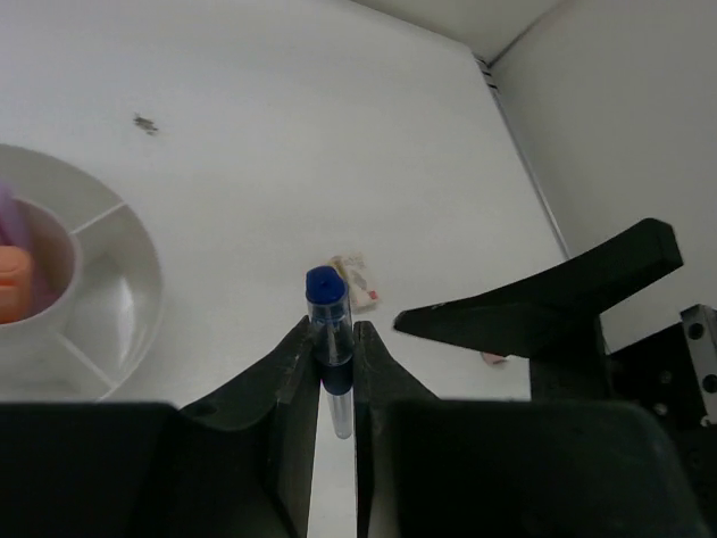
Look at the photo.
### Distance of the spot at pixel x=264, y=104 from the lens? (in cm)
46.6 cm

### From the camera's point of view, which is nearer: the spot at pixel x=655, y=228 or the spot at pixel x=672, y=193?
The spot at pixel x=655, y=228

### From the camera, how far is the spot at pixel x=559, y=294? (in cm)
18.9 cm

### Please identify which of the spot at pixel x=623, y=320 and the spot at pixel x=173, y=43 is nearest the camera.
The spot at pixel x=173, y=43

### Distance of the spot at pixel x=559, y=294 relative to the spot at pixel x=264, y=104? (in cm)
38.0 cm

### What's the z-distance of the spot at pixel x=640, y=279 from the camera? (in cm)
17.2 cm

